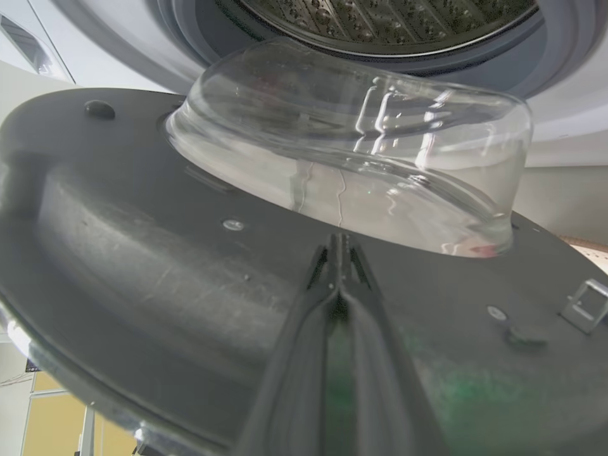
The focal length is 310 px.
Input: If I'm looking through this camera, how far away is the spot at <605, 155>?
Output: Approximately 36.4 cm.
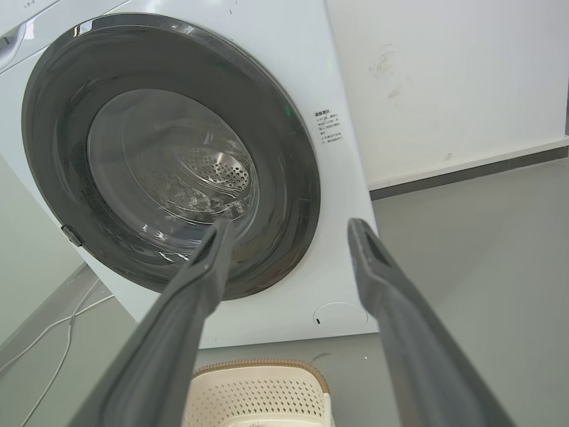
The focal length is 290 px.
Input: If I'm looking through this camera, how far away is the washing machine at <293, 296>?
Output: Approximately 61.6 cm.
